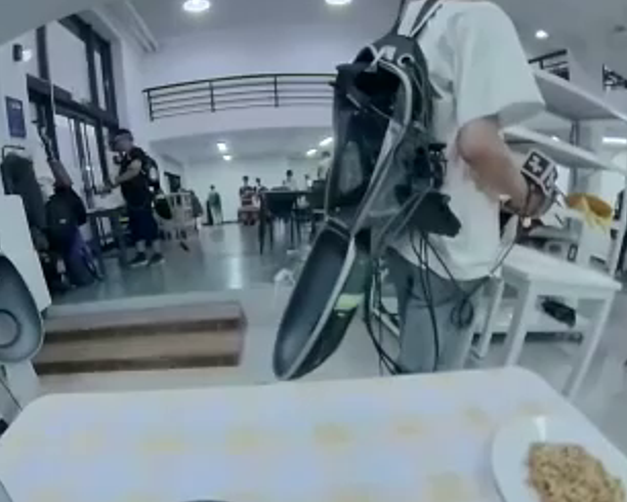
<question>How far into the scene is the spot at pixel <236, 486>, counting from the camera?</question>
<answer>roughly 164 mm</answer>
<question>How far is the spot at pixel <164, 322> from me, looking through this camera?</question>
<answer>roughly 1867 mm</answer>
<question>Which is nearest the camera out of the spot at pixel <119, 330> and the spot at pixel <207, 443>?</question>
<answer>the spot at pixel <207, 443></answer>
<question>Tell me how far into the scene the spot at pixel <91, 410> sits, measured from the camera.</question>
<answer>roughly 219 mm</answer>
<question>Distance of the spot at pixel <1, 175> from the lens?</question>
<answer>roughly 1841 mm</answer>
<question>How much distance lies between the spot at pixel <1, 175> and the spot at pixel <236, 486>, point to point?</question>
<answer>roughly 3086 mm</answer>
<question>Compute the depth of the spot at pixel <89, 400> in camera coordinates.</question>
<answer>roughly 233 mm</answer>
